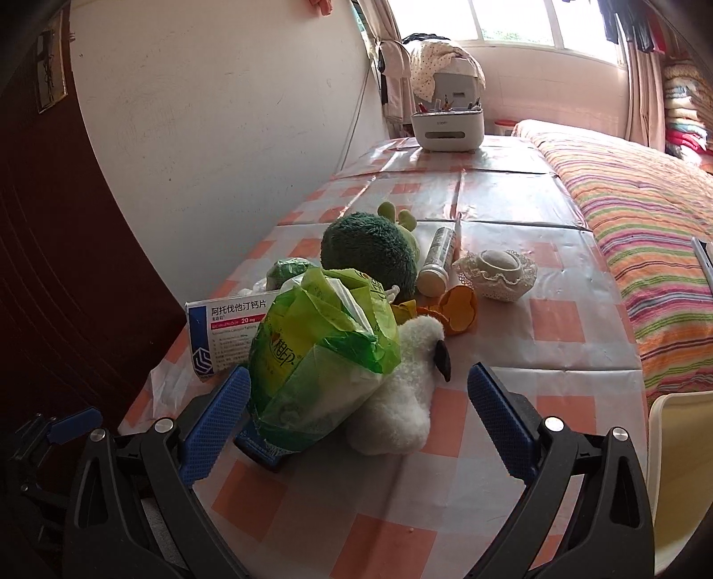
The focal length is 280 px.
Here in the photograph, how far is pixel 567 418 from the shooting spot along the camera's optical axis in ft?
0.480

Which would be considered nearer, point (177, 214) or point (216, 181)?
point (177, 214)

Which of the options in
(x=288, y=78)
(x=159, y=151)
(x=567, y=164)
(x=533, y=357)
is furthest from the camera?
(x=288, y=78)

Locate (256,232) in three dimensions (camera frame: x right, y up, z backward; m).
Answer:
(-0.281, 0.167, -0.714)

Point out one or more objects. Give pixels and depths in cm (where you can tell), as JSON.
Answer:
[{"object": "white tube", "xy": [436, 260], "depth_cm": 28.0}, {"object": "striped bed", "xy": [646, 213]}, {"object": "small green wad", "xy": [288, 269], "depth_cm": 28.3}, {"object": "blue-and-white medicine box", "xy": [225, 330], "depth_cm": 23.2}, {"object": "lace cup", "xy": [496, 271]}, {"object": "crumpled green tissue wrapper", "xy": [321, 351], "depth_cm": 14.5}]

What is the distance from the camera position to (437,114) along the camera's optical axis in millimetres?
591

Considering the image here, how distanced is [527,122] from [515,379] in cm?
137.4

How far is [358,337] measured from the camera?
147mm

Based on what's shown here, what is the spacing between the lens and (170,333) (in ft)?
1.110

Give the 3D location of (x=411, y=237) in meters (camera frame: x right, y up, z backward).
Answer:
(0.053, 0.055, -0.267)

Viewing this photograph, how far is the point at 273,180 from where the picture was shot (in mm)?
738

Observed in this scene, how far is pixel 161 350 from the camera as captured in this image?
12.80 inches

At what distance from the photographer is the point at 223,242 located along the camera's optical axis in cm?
61.6

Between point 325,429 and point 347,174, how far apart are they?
2.144 ft

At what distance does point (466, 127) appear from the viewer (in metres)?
0.583

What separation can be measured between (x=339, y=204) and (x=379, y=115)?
116.4 centimetres

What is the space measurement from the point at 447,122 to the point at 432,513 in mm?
773

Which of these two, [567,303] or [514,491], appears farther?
[567,303]
